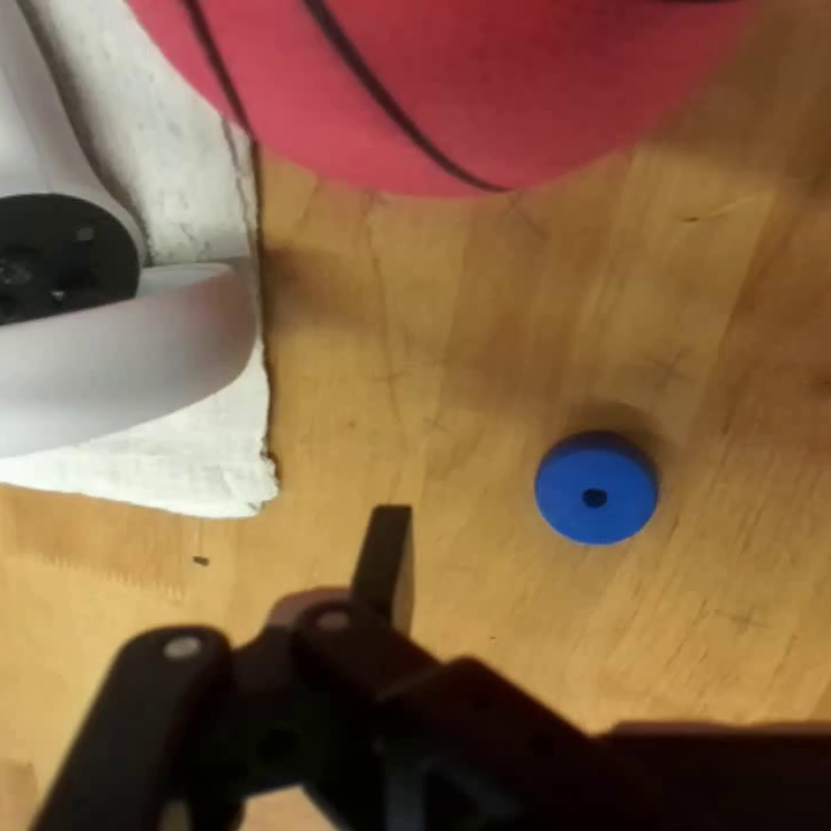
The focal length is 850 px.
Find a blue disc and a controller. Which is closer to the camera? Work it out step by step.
Blue disc: pixel (598, 480), depth ≈ 25.6 cm
Controller: pixel (34, 344), depth ≈ 16.8 cm
Comparison: 16.8 < 25.6
Closer to the camera: controller
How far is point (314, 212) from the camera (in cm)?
23.7
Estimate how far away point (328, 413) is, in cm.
27.0
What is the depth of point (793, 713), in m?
0.30
